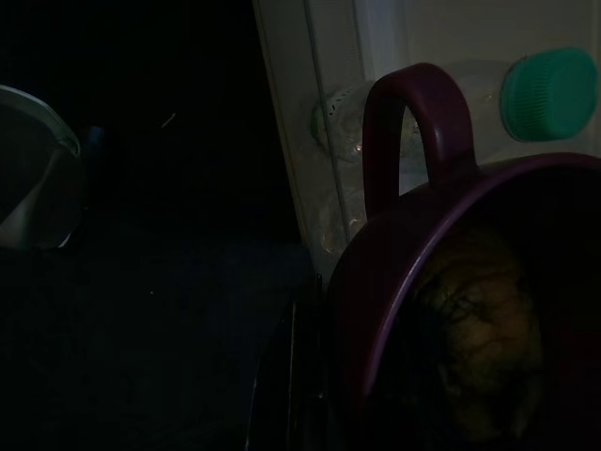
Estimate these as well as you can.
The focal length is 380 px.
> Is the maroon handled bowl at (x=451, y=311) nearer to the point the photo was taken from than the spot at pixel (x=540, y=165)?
no
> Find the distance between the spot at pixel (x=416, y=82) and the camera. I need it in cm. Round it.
around 8 cm
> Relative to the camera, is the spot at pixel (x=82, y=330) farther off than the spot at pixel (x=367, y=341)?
yes
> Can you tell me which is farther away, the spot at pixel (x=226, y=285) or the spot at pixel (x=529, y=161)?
the spot at pixel (x=226, y=285)
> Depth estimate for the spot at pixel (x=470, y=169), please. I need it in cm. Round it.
around 8 cm
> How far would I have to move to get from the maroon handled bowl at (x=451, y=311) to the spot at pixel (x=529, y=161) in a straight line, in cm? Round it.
around 4 cm
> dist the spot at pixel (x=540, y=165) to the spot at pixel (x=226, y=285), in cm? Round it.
around 67 cm
